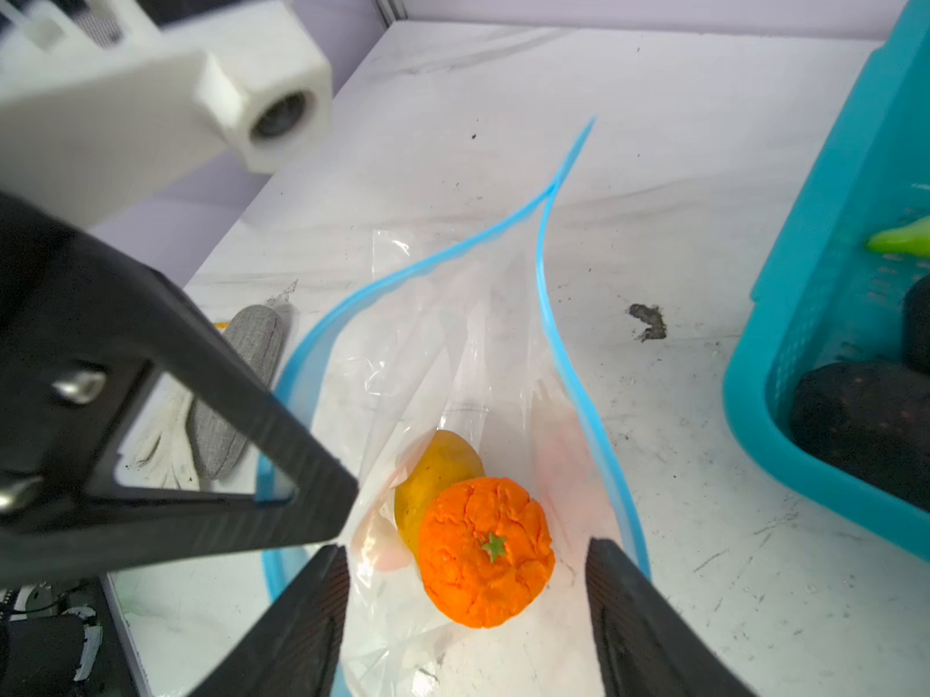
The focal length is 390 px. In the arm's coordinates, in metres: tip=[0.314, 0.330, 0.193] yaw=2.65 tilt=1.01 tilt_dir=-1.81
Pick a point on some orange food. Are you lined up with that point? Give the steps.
Orange food: at (486, 555)
Where the gripper would land if lowered vertically: (533, 558)
Gap right in the picture ≈ -0.018 m
Gap up in the picture ≈ 0.002 m
Picture right, in the arm's axes = (cos(yaw), sin(yaw)) = (cos(2.65), sin(2.65)) = (-0.882, 0.472)
Picture up, in the arm's axes = (-sin(yaw), cos(yaw)) = (-0.472, -0.882)
Move = gap right × picture right + gap up × picture up = -0.018 × (-0.882, 0.472) + 0.002 × (-0.472, -0.882) = (0.015, -0.010) m
Target = tip + move = (0.314, 0.330) + (0.015, -0.010) = (0.329, 0.320) m
Distance to move = √(0.015² + (-0.010)²) = 0.018 m
Lined up (within 0.02 m)? 0.018 < 0.02, so yes
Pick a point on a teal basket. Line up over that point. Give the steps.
Teal basket: at (924, 151)
Where the gripper would land if lowered vertically: (533, 558)
Gap right in the picture ≈ 0.244 m
Gap up in the picture ≈ 0.202 m
Picture right, in the arm's axes = (cos(yaw), sin(yaw)) = (cos(2.65), sin(2.65)) = (-0.882, 0.472)
Picture up, in the arm's axes = (-sin(yaw), cos(yaw)) = (-0.472, -0.882)
Move = gap right × picture right + gap up × picture up = 0.244 × (-0.882, 0.472) + 0.202 × (-0.472, -0.882) = (-0.311, -0.063) m
Target = tip + move = (0.314, 0.330) + (-0.311, -0.063) = (0.003, 0.267) m
Distance to move = √((-0.311)² + (-0.063)²) = 0.317 m
Lined up before moving (within 0.02 m)? 0.317 ≥ 0.02, so no
